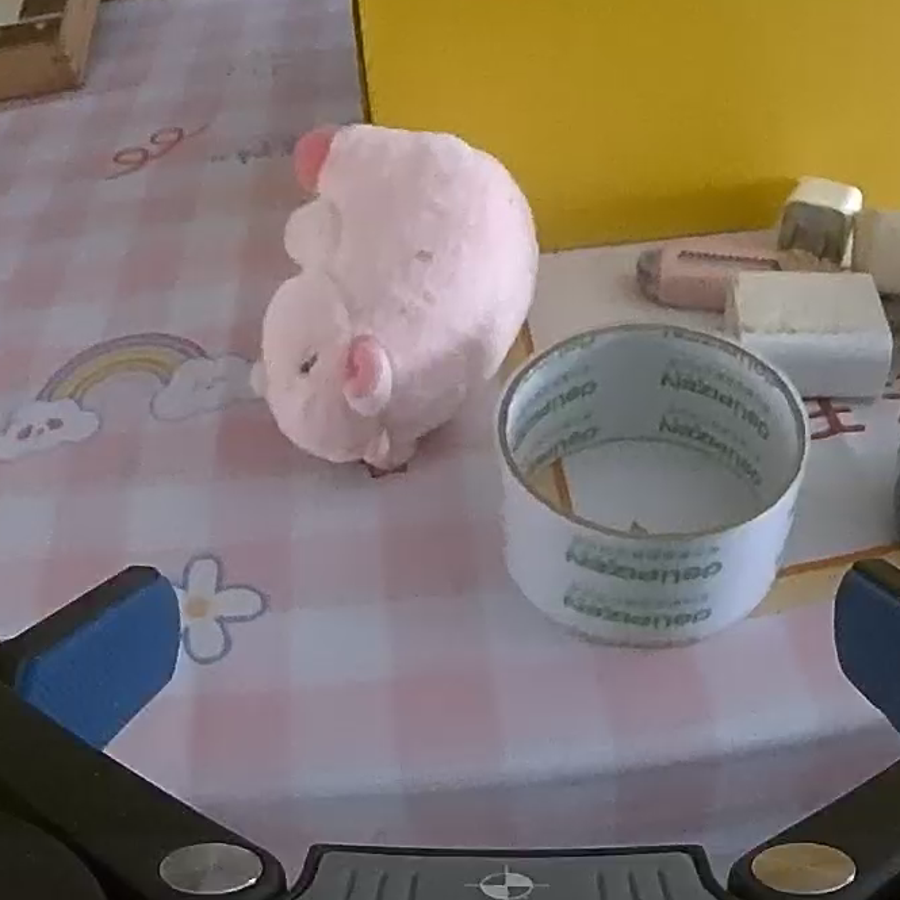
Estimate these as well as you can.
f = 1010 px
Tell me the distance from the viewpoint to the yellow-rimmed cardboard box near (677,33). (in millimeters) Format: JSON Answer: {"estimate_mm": 342}
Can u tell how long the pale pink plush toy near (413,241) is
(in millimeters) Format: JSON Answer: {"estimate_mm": 102}
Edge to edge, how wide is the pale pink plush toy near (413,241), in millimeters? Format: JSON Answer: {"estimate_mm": 72}
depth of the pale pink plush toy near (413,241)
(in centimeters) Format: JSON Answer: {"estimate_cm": 29.0}
